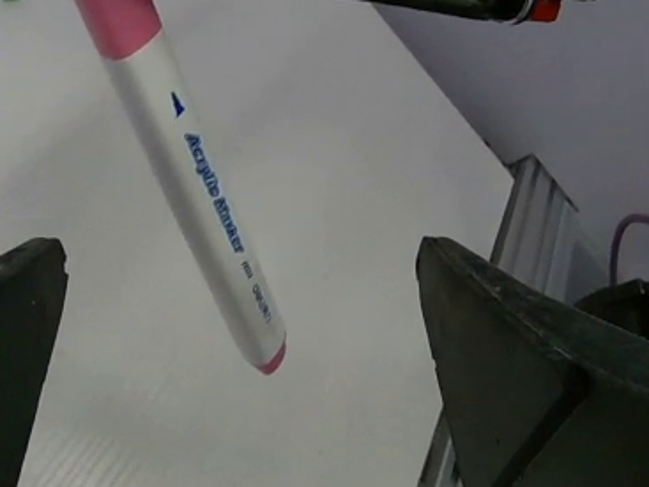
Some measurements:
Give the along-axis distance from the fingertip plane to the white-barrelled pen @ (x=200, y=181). 0.8 centimeters
